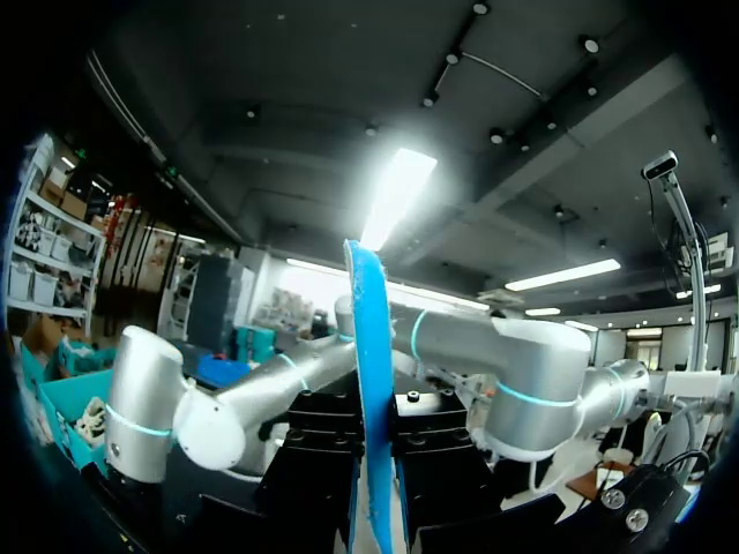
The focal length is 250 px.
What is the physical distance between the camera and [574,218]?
2400 mm

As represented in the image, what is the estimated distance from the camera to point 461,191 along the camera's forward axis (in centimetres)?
257.0

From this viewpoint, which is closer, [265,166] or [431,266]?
[265,166]

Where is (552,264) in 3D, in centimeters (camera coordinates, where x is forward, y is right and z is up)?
(330.1, 294.9, 30.6)

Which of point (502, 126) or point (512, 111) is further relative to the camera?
point (502, 126)

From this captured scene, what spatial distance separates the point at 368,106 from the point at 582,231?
3.21 m

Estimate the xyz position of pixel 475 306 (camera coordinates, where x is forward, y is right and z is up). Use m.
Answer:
(4.750, 2.050, -0.481)

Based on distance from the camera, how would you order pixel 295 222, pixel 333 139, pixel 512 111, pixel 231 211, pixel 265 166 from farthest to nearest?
pixel 295 222 → pixel 231 211 → pixel 265 166 → pixel 333 139 → pixel 512 111

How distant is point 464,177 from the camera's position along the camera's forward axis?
2.39 meters

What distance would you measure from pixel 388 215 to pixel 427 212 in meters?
0.70

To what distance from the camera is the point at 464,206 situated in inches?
99.70

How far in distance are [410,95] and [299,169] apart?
1.76 m

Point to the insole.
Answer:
(372, 392)

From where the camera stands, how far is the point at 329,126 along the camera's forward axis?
2154mm

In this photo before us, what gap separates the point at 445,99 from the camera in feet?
5.18

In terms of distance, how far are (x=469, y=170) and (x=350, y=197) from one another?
164.9cm

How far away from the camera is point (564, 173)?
1.83 m

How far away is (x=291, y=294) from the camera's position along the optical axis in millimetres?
4454
